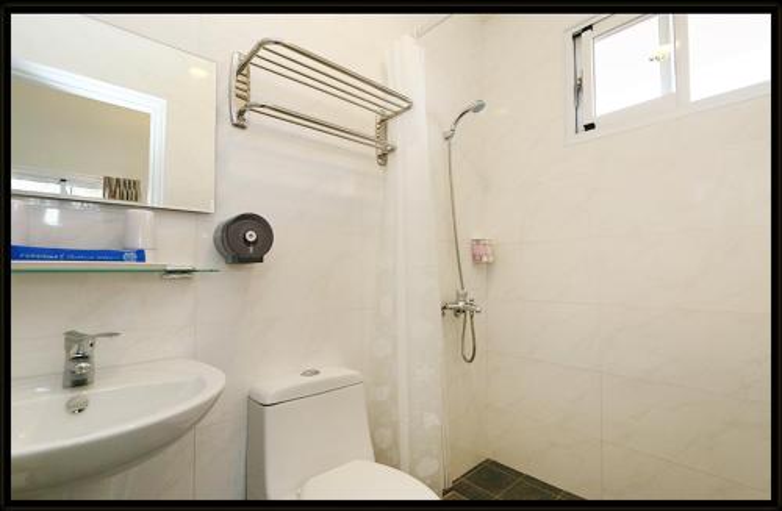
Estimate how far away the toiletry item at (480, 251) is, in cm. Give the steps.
Endpoints: (482, 238), (482, 264)
True size: about 12.4 cm
Size in the image = 264 - 238 = 26 px
Focal length: about 380 px
Depth = focal length * true size / size in the image = 380 * 12.4 / 26 = 181.2 cm
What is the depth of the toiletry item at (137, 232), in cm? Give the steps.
Endpoints: (145, 209), (145, 262)
True size: about 13.4 cm
Size in the image = 262 - 209 = 53 px
Depth = focal length * true size / size in the image = 380 * 13.4 / 53 = 96.1 cm
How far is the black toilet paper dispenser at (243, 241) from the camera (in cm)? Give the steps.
Endpoints: (213, 238), (274, 238)
True size: about 17.6 cm
Size in the image = 274 - 213 = 61 px
Depth = focal length * true size / size in the image = 380 * 17.6 / 61 = 109.6 cm
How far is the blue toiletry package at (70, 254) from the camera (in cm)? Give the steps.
Endpoints: (11, 253), (146, 254)
True size: about 30.6 cm
Size in the image = sqrt((146 - 11)^2 + (254 - 253)^2) = 135 px
Depth = focal length * true size / size in the image = 380 * 30.6 / 135 = 86.1 cm
